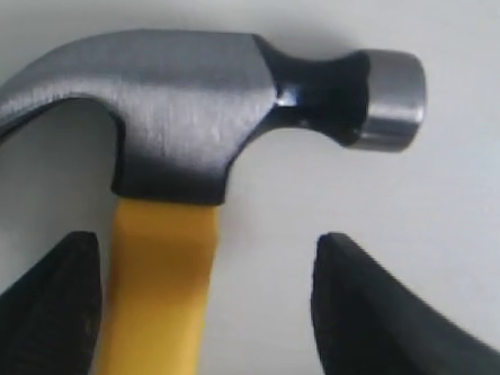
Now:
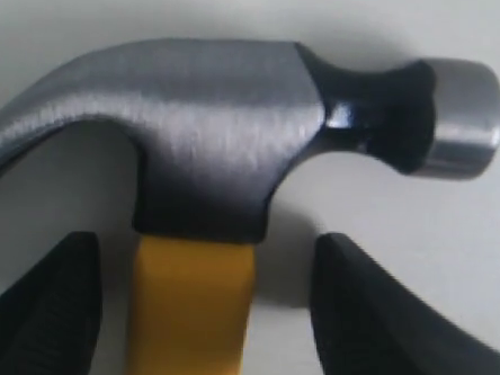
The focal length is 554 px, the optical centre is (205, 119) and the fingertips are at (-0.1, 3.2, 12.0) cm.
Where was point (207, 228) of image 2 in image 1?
[176, 191]
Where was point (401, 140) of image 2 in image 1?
[340, 117]
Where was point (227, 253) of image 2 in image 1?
[192, 213]
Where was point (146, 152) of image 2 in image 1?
[125, 126]
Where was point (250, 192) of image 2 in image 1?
[213, 160]
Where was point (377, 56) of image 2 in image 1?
[324, 47]
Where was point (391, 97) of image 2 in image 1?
[333, 81]
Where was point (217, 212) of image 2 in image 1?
[185, 177]
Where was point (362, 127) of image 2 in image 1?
[307, 106]
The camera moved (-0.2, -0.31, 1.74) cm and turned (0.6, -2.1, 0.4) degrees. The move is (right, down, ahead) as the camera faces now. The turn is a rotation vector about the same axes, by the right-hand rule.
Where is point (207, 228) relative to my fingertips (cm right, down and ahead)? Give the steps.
Same point in image 1: (176, 191)
Lens distortion: small
Without the rotation = (176, 191) rotated by (-0.6, 2.1, -0.4) degrees = (197, 197)
Disparity in y = 197 - 228 = -31 px
Pixels from centre = 197 - 119 = 78 px
Depth = (focal length * move down - pixels from centre * move ahead) / disparity = (554 * (-0.31) - 78 * 1.74) / (-31) = (-171.74 - 135.72) / (-31) = -307.46 / (-31) = 9.9 cm
Right of the camera = (x - centre x) * depth / focal length = (207 - 205) * 9.9 / 554 = 0.0 cm
Down from the camera = (y - centre y) * depth / focal length = (228 - 119) * 9.9 / 554 = 1.9 cm
Offset = (right, down, depth) - fingertips = (0.0, 1.9, 9.9) - (-0.1, 3.2, 12.0) = (0.1, -1.3, -2.1) cm
Between the fingers? no
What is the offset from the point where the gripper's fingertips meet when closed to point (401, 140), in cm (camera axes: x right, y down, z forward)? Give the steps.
Same point in image 1: (340, 117)
Lens distortion: small
Without the rotation = (340, 117) rotated by (-0.6, 2.1, -0.4) degrees = (362, 122)
Disparity in x = 362 - 401 = -39 px
Pixels from centre = 362 - 205 = 157 px
Depth = (focal length * move right - pixels from centre * move ahead) / disparity = (554 * (-0.2) - 157 * 1.74) / (-39) = (-110.8 - 273.18) / (-39) = -383.98 / (-39) = 9.8 cm
Right of the camera = (x - centre x) * depth / focal length = (401 - 205) * 9.8 / 554 = 3.5 cm
Down from the camera = (y - centre y) * depth / focal length = (140 - 119) * 9.8 / 554 = 0.4 cm
Offset = (right, down, depth) - fingertips = (3.5, 0.4, 9.8) - (-0.1, 3.2, 12.0) = (3.6, -2.8, -2.2) cm
Between the fingers? no
